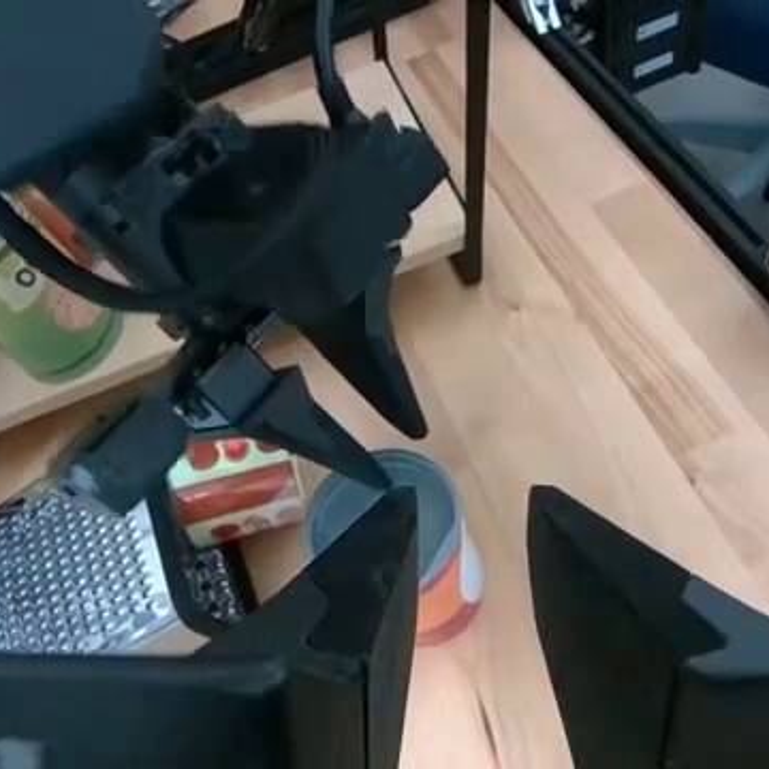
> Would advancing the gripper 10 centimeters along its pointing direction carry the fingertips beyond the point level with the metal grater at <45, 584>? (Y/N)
N
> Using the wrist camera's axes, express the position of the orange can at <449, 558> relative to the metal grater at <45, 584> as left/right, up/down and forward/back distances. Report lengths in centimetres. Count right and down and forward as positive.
[+18.1, -2.4, -5.0]
